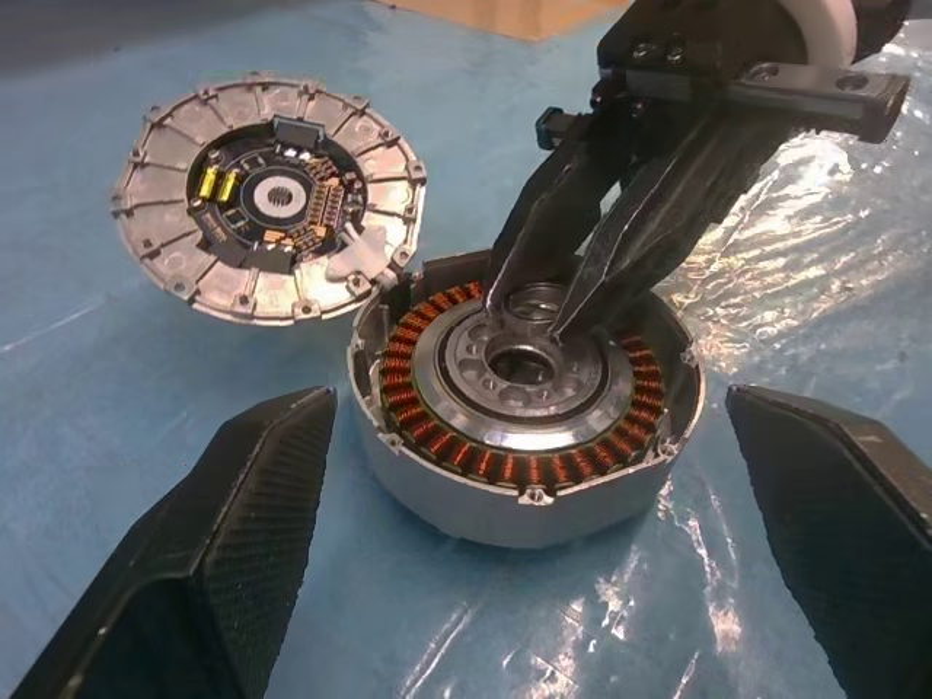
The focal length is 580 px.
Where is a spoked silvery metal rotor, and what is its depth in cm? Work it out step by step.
Location: (270, 192)
Endpoints: (122, 177), (419, 223)
Size in pixels = √((419 - 122)² + (223 - 177)²) = 301 px
Actual size ≈ 8.5 cm
Distance from the camera = focal length · actual size / size in pixels = 580 · 8.5 / 301 = 16.4 cm
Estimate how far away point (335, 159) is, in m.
0.19
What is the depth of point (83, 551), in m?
0.15
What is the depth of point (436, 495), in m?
0.13
